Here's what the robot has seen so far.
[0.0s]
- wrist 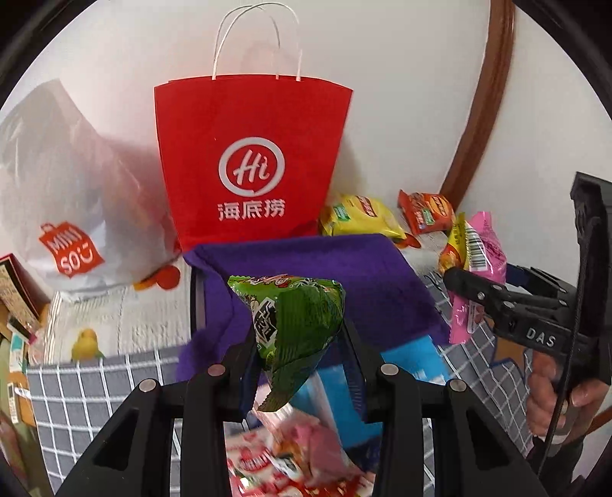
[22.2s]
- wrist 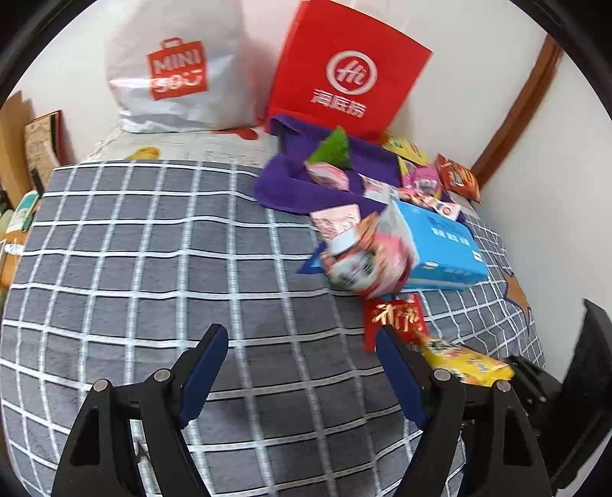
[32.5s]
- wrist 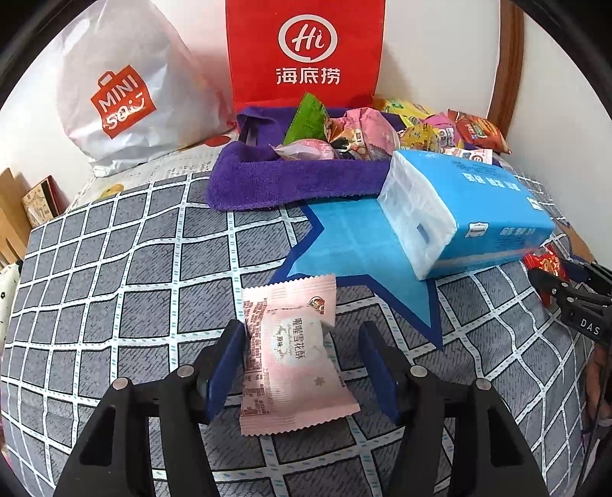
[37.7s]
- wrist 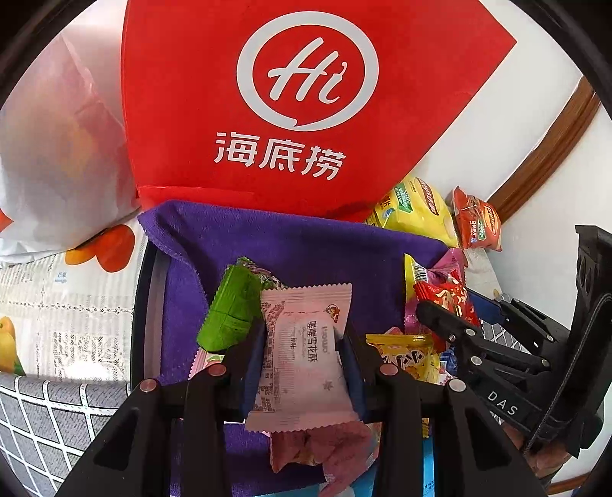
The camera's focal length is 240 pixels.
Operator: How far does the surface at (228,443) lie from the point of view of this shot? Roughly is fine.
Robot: 123 mm
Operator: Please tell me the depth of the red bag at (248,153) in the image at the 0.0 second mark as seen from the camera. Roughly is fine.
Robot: 260 mm
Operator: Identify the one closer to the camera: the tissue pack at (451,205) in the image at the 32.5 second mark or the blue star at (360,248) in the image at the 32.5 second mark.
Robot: the tissue pack
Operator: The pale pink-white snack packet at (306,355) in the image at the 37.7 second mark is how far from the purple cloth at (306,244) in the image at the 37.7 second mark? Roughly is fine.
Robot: 137 mm
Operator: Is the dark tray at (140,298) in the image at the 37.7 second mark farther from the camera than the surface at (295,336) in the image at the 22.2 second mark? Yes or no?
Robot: no
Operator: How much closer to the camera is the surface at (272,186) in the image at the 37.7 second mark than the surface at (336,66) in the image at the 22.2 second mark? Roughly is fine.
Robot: 99 mm
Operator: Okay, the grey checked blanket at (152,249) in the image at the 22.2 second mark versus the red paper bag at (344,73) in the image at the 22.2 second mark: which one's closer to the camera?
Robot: the grey checked blanket
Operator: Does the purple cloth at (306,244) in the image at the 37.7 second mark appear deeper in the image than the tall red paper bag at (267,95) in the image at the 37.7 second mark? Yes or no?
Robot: yes
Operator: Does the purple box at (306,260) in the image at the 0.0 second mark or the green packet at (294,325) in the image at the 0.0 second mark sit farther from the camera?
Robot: the purple box
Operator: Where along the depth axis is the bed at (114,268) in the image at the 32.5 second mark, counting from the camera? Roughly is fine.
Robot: 145 mm
